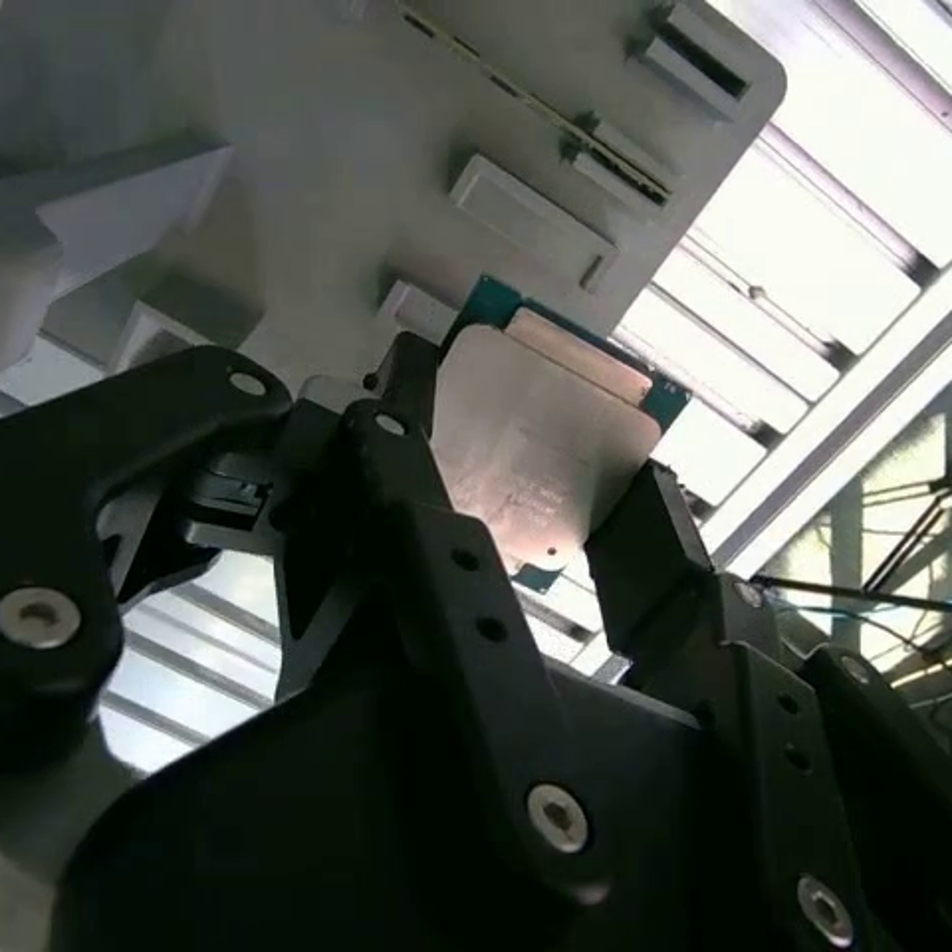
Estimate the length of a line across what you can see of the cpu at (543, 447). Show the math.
Real span ≈ 4.2 cm
Endpoints: (438, 370), (616, 501)
Span in the image = √((616 − 438)² + (501 − 370)²) = 221 px
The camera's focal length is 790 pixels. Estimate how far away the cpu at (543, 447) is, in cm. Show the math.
Depth = focal length × real span ÷ span in the image = 790 × 4.2 ÷ 221 = 15.0 cm
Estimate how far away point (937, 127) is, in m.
0.26
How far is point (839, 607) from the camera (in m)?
1.33
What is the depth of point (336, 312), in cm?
27.8
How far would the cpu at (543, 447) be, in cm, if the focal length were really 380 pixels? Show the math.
Depth = focal length × real span ÷ span in the image = 380 × 4.2 ÷ 221 = 7.2 cm
